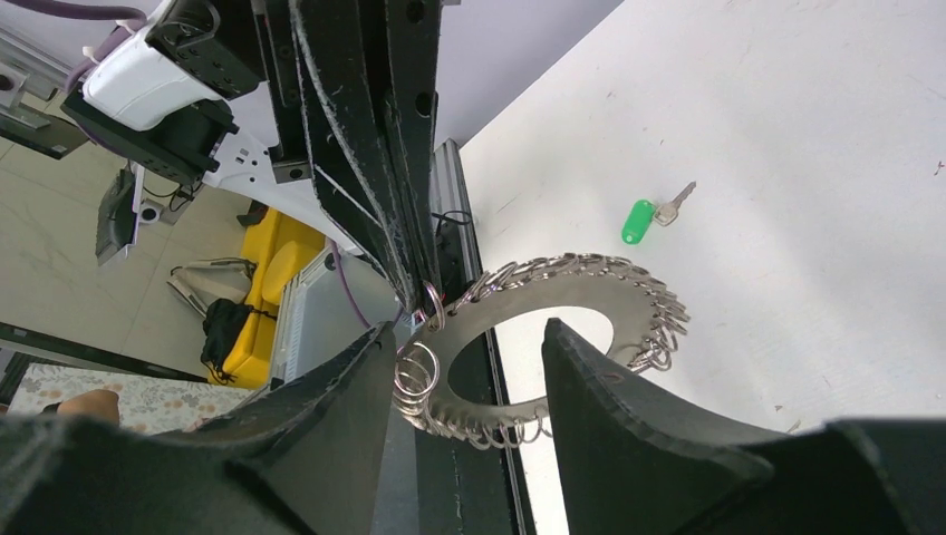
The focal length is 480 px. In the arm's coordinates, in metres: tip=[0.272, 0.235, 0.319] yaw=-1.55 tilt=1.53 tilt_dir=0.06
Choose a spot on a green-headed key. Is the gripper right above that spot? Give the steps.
Green-headed key: pixel (638, 221)
Where the gripper would land: (775, 486)
Error right in the image ≈ -0.039 m
Error up in the image ≈ 0.258 m
Image right, in the arm's axes = (cos(yaw), sin(yaw)) = (cos(-1.55), sin(-1.55)) = (0.021, -1.000)
Image up, in the arm's axes = (-sin(yaw), cos(yaw)) = (1.000, 0.021)
Move = error right × image right + error up × image up = -0.039 × (0.021, -1.000) + 0.258 × (1.000, 0.021) = (0.257, 0.044) m
New position = tip + move = (0.272, 0.235) + (0.257, 0.044) = (0.529, 0.279) m
Length of the move = √(0.257² + 0.044²) = 0.261 m
Lined up (within 0.02 m)? 0.261 ≥ 0.02, so no
